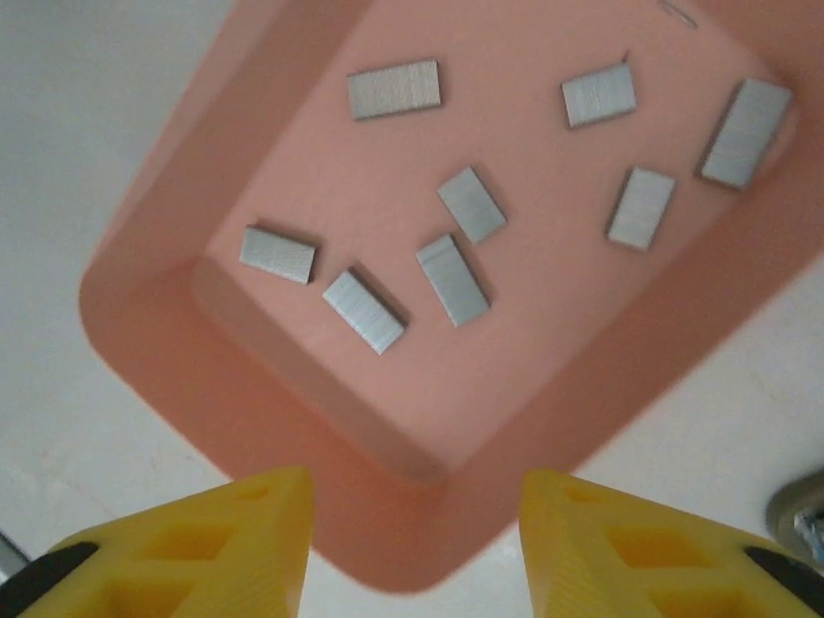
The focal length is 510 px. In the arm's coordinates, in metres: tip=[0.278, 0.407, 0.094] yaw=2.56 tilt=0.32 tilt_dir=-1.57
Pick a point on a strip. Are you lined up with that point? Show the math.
Strip: pixel (442, 263)
Going straight down, the gripper lands at: (456, 367)
Offset right in the image: about -0.004 m
Offset up in the image: about 0.034 m
Image right, in the arm's axes = (cos(yaw), sin(yaw)) = (cos(2.56), sin(2.56)) = (-0.836, 0.549)
Image up, in the arm's axes = (-sin(yaw), cos(yaw)) = (-0.549, -0.836)
Move = offset right * image right + offset up * image up = -0.004 * (-0.836, 0.549) + 0.034 * (-0.549, -0.836) = (-0.015, -0.031) m
New position = tip + move = (0.278, 0.407) + (-0.015, -0.031) = (0.263, 0.376) m
Length of the move = sqrt((-0.015)^2 + (-0.031)^2) = 0.034 m
Lined up (within 0.02 m)? 0.034 >= 0.02, so no
